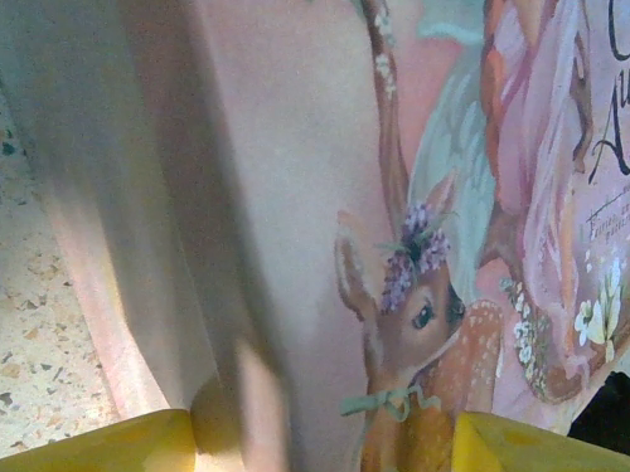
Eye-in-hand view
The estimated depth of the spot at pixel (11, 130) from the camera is 10.9 cm.
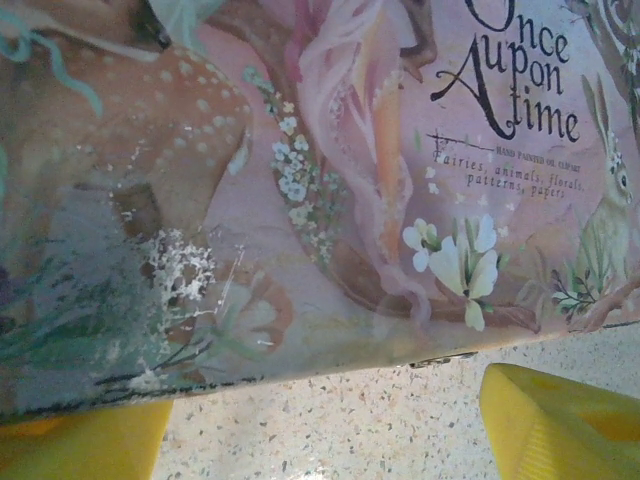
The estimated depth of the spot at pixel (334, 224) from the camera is 8.3 cm.
